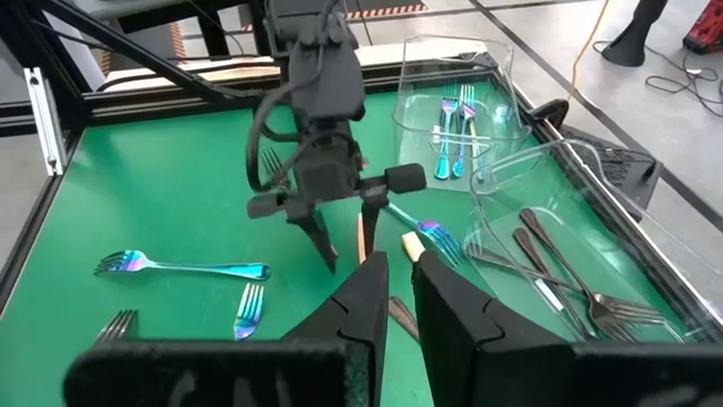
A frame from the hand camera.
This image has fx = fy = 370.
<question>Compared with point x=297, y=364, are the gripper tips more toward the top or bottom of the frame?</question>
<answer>Top</answer>
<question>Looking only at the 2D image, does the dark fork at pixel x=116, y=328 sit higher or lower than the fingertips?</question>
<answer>Lower</answer>
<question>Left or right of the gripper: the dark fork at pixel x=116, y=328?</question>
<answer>Left</answer>
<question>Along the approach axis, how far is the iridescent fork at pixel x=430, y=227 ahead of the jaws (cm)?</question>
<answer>32.1 centimeters</answer>
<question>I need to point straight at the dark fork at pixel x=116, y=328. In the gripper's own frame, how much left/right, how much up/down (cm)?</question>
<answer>Left 27.0 centimeters, down 19.5 centimeters</answer>
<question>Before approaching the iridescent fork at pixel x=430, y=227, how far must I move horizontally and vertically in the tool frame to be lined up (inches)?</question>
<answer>Right 2.7 inches, down 5.1 inches</answer>
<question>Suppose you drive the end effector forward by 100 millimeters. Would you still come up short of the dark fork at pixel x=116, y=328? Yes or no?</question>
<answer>Yes</answer>
